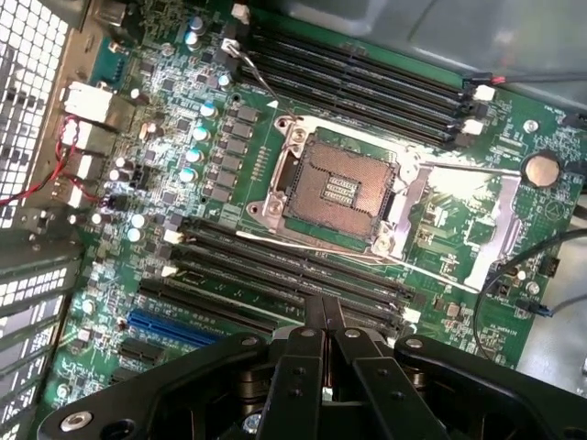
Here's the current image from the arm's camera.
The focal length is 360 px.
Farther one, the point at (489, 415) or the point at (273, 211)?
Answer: The farther one is the point at (273, 211).
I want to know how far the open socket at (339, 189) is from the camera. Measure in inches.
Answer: That's 8.8 inches.
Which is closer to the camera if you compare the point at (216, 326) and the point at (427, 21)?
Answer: The point at (427, 21) is in front.
